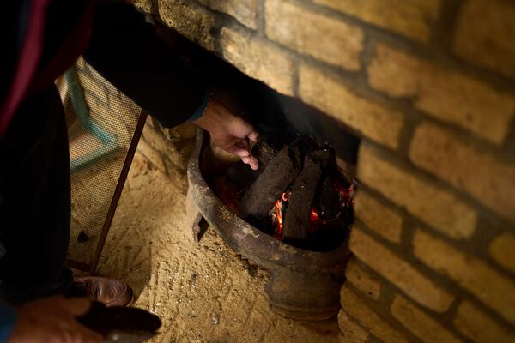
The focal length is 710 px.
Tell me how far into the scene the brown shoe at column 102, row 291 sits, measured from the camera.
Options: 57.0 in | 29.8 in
57.0 in
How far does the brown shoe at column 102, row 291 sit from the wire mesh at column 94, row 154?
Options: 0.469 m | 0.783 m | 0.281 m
0.281 m
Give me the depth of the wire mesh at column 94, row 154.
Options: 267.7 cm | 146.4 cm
146.4 cm
